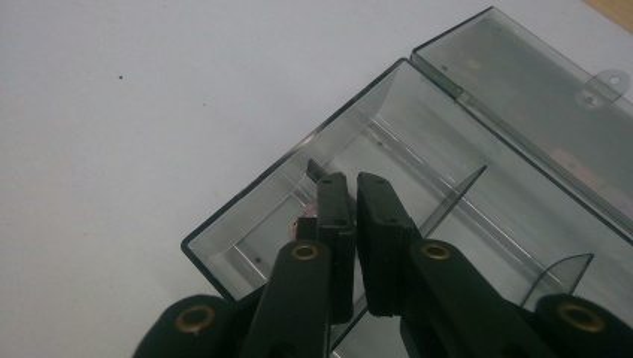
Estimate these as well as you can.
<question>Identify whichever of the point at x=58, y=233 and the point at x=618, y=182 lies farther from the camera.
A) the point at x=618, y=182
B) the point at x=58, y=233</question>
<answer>A</answer>
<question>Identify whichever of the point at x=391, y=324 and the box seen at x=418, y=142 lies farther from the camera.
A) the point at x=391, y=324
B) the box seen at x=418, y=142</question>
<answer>B</answer>
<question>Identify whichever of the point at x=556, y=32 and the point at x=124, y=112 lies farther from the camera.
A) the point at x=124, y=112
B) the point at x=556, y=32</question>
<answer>B</answer>
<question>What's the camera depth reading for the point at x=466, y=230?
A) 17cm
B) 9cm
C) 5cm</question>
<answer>A</answer>
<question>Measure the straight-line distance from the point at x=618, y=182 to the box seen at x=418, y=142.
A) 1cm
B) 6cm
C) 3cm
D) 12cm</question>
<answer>D</answer>
